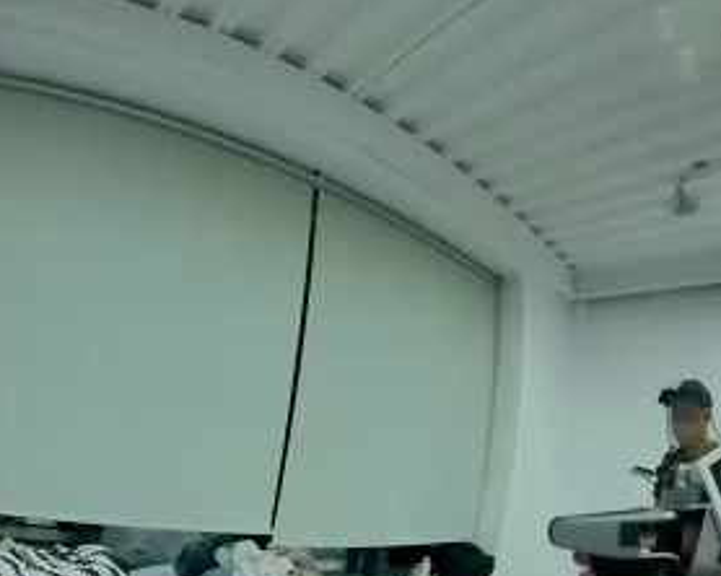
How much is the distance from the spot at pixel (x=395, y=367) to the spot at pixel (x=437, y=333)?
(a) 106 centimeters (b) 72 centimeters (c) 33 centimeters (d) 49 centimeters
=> d
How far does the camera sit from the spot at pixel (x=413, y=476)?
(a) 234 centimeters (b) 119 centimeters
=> a
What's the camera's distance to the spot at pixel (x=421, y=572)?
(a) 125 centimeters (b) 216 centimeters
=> b
